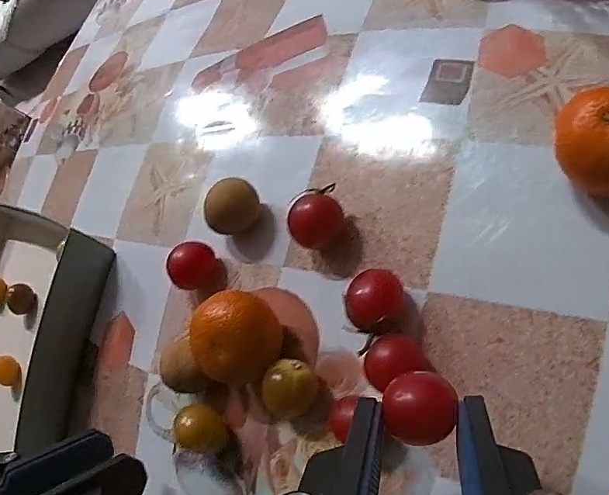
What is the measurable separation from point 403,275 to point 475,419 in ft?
0.274

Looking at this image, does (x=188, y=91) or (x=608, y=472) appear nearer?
(x=608, y=472)

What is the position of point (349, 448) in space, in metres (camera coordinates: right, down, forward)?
(0.008, 0.041, 0.091)

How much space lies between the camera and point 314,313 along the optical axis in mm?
190

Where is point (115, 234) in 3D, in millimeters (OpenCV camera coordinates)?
(-118, -10, 280)

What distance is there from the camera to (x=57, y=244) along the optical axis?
31.5 cm

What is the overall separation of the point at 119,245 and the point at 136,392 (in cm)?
8.9

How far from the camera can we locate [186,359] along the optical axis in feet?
0.638

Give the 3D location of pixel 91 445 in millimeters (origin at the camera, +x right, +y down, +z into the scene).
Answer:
(-98, 82, 183)

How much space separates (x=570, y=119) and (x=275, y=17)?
0.659 feet

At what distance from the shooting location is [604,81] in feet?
0.516

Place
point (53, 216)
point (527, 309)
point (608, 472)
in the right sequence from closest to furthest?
1. point (608, 472)
2. point (527, 309)
3. point (53, 216)

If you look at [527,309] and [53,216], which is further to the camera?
[53,216]

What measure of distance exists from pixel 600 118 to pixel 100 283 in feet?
0.868

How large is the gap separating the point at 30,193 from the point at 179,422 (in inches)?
11.91

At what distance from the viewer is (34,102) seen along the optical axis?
6.382 feet

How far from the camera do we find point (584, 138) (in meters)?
0.128

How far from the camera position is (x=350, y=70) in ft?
0.736

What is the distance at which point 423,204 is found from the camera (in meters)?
0.181

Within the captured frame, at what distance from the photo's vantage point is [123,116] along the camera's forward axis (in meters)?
0.324

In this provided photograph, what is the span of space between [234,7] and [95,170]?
147 mm

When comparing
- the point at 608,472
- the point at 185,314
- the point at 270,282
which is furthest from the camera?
the point at 185,314
